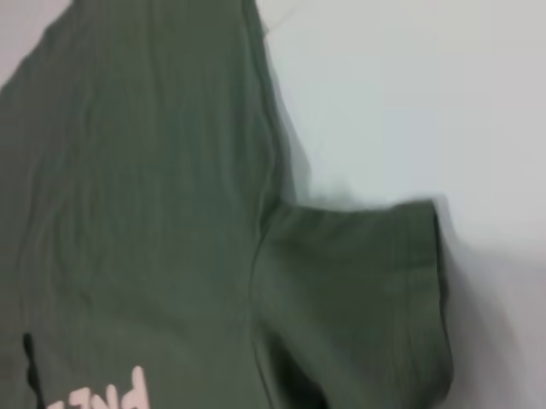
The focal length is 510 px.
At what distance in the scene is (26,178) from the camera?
0.643m

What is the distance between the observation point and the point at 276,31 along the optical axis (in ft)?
1.284

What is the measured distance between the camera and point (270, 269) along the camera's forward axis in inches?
12.84

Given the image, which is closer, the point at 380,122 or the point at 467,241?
the point at 467,241

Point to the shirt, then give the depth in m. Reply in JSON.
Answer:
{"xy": [129, 170], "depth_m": 0.486}

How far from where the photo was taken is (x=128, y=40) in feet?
1.803

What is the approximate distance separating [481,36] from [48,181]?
495 mm

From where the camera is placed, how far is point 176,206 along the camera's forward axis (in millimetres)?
421

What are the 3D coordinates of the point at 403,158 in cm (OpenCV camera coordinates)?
(7.1, -2.7, 29.0)

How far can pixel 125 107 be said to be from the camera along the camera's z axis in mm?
520

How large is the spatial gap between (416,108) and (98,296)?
32.6 cm

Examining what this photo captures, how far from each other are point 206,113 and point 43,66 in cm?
38.5

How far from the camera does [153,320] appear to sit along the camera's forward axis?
1.329ft

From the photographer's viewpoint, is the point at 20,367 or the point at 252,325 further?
the point at 20,367

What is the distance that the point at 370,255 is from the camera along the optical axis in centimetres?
28.9

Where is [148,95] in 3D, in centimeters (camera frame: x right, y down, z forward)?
(-12.4, -10.6, 49.6)

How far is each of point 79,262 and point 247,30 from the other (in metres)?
0.273

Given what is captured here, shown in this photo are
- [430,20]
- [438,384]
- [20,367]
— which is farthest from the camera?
[20,367]

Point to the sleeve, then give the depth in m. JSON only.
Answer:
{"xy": [358, 290], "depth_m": 0.287}
